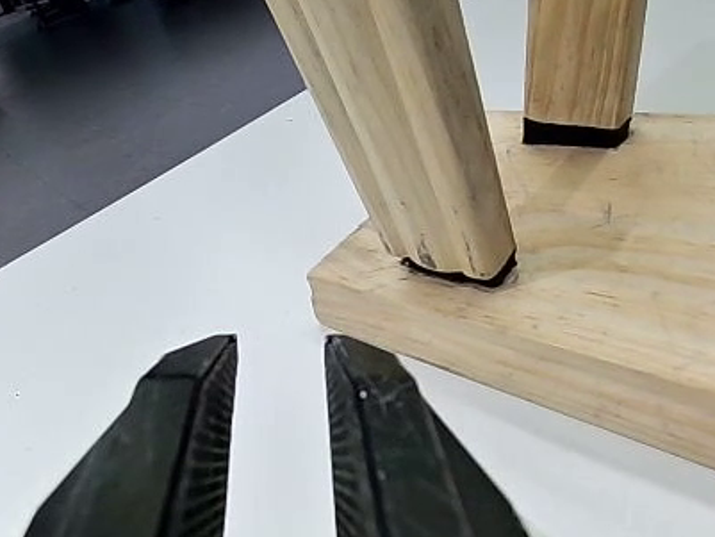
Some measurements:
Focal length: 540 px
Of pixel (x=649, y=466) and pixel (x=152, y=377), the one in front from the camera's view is pixel (x=152, y=377).
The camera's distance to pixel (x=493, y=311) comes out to 7 in.
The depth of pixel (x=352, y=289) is 8 in.
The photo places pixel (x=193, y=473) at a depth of 2 in.
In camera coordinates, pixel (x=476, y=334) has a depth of 7 in.
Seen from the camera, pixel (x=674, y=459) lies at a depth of 6 in.
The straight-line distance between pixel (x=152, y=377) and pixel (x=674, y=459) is 6 in.
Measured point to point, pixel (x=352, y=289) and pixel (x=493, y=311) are 2 in apart.
